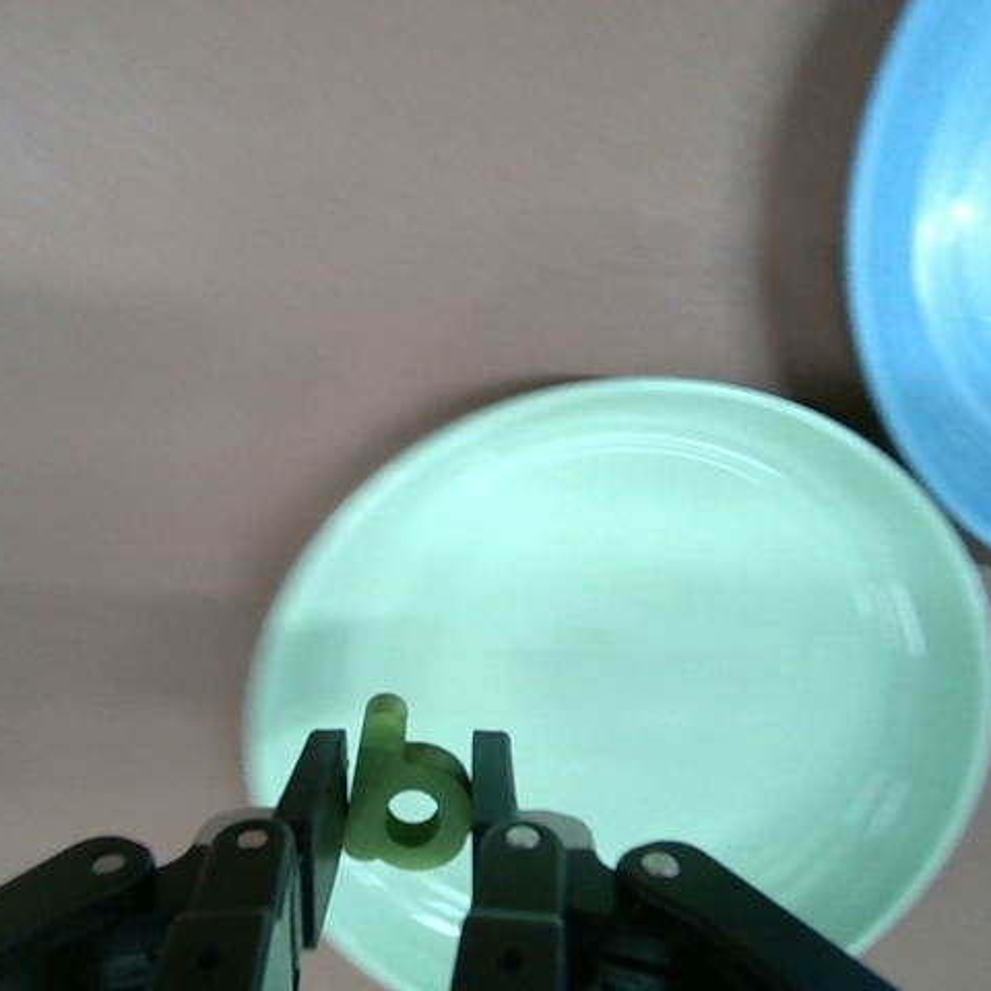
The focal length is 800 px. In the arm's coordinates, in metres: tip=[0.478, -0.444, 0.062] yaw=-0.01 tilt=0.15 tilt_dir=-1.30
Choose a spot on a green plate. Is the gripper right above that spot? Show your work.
Green plate: at (719, 620)
Going straight down, the gripper lands at: (406, 806)
Gap right in the image ≈ 0.088 m
Gap up in the image ≈ 0.012 m
Image right, in the arm's axes = (cos(yaw), sin(yaw)) = (cos(-0.01), sin(-0.01)) = (1.000, -0.010)
Image up, in the arm's axes = (-sin(yaw), cos(yaw)) = (0.010, 1.000)
Move = gap right * image right + gap up * image up = 0.088 * (1.000, -0.010) + 0.012 * (0.010, 1.000) = (0.088, 0.011) m
Goal = tip + move = (0.478, -0.444) + (0.088, 0.011) = (0.566, -0.433) m
Distance to move = sqrt(0.088^2 + 0.011^2) = 0.089 m
Lined up (within 0.02 m)? 0.089 >= 0.02, so no
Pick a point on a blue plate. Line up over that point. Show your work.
Blue plate: at (979, 195)
Going straight down, the gripper lands at: (406, 806)
Gap right in the image ≈ 0.147 m
Gap up in the image ≈ 0.125 m
Image right, in the arm's axes = (cos(yaw), sin(yaw)) = (cos(-0.01), sin(-0.01)) = (1.000, -0.010)
Image up, in the arm's axes = (-sin(yaw), cos(yaw)) = (0.010, 1.000)
Move = gap right * image right + gap up * image up = 0.147 * (1.000, -0.010) + 0.125 * (0.010, 1.000) = (0.148, 0.124) m
Goal = tip + move = (0.478, -0.444) + (0.148, 0.124) = (0.626, -0.320) m
Distance to move = sqrt(0.148^2 + 0.124^2) = 0.193 m
Already lined up (within 0.02 m)? 0.193 >= 0.02, so no
